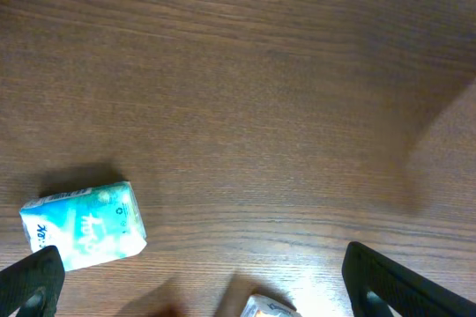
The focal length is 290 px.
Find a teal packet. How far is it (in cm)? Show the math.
Position in the image: (85, 220)
Edge pixels: (75, 191), (92, 264)
Span in the image = √((92 − 75)² + (264 − 191)²) = 75 px
Physical span ≈ 5.3 cm
Depth = focal length × physical span / span in the image = 290 × 5.3 / 75 = 20.5 cm
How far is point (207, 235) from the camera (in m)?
0.238
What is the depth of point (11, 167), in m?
0.211
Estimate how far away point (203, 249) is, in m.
0.239
